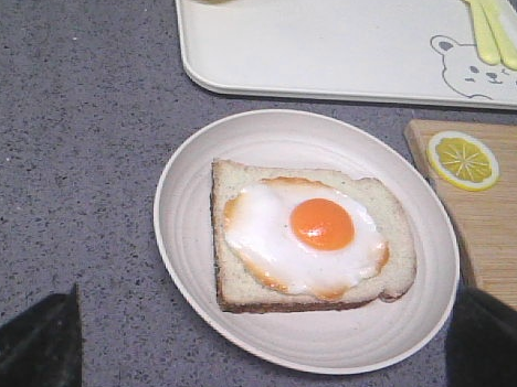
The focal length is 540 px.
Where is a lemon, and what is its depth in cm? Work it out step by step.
Pixel: (459, 157)
Opposite edges: (429, 143), (497, 177)
Apparent size = √((497 - 429)² + (177 - 143)²) = 76 px
Physical size ≈ 5.8 cm
Depth = focal length × physical size / apparent size = 540 × 5.8 / 76 = 41.2 cm
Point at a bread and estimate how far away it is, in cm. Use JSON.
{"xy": [241, 294], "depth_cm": 30.9}
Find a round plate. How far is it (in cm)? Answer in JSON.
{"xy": [368, 339], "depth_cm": 32.6}
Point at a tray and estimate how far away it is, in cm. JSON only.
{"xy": [348, 30], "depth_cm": 52.8}
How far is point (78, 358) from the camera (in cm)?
9.7
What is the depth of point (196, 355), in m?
0.301
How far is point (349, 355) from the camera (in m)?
0.312
